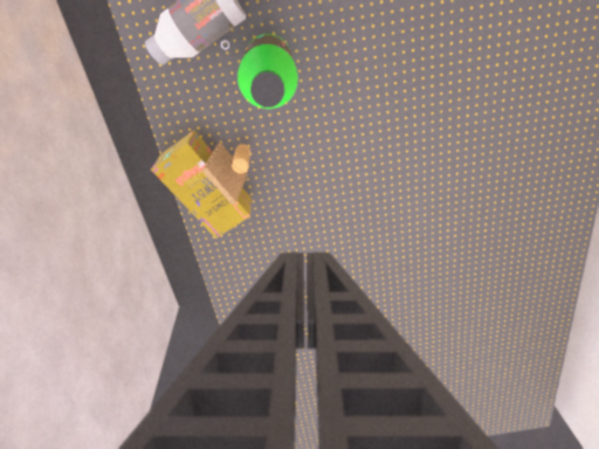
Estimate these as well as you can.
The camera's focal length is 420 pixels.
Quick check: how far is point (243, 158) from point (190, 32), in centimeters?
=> 15.3
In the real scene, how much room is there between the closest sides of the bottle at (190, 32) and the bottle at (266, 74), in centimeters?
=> 2.4
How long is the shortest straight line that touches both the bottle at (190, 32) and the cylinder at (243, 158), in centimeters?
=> 12.4
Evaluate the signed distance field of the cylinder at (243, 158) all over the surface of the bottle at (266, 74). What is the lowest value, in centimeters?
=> 8.4
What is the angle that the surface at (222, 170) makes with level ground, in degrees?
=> 79
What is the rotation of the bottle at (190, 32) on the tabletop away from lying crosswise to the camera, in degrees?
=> 32
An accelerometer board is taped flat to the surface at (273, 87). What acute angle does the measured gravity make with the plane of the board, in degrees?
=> 90
